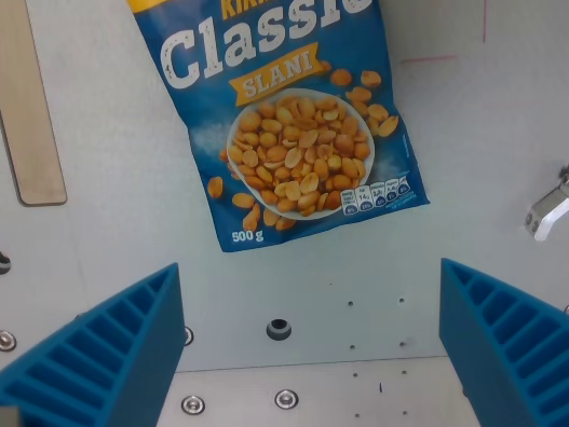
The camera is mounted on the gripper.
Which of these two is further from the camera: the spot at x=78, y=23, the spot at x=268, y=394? The spot at x=268, y=394.
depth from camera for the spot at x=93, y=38 Approximately 0.485 metres.
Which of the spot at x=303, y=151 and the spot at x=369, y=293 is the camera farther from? The spot at x=369, y=293.
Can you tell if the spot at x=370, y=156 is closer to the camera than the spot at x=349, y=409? Yep.
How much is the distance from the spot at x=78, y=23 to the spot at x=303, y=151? Approximately 0.187 metres.
